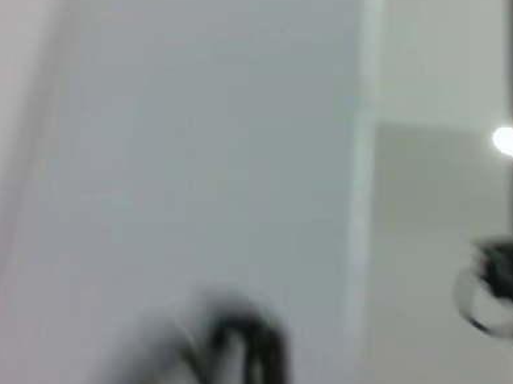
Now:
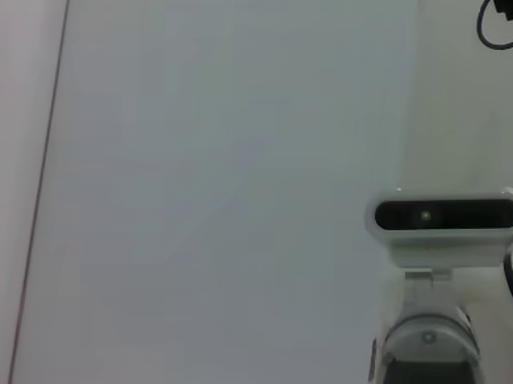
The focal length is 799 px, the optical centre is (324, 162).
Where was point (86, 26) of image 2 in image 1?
[0, 350]
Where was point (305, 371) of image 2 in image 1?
out of view
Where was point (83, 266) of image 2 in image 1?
out of view
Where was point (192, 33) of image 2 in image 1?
[117, 356]
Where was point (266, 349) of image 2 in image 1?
out of view
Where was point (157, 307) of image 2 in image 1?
out of view
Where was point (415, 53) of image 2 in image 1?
[358, 377]
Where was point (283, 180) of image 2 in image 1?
out of view
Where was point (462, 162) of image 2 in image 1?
out of view
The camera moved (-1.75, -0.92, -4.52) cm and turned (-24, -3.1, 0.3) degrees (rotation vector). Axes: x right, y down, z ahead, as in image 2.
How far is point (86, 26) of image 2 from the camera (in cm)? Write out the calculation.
Same point in image 1: (0, 350)
Lens distortion: small
Without the rotation = (0, 350) rotated by (24, 3.1, -0.3) degrees = (53, 11)
Shift in x = 53 − 86 = -33 px
Pixels from centre = 53 − 324 = -271 px
Depth = (focal length × move right − pixels from centre × move ahead) ÷ shift = (799 × (-1.75) − (-271) × (-4.52)) ÷ (-33) = (-1398.25 − 1224.92) ÷ (-33) = -2623.17 ÷ (-33) = 79.5 cm
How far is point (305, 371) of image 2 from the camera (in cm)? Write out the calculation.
Same point in image 1: out of view, so can't triangulate
Depth ≈ 77.9 cm
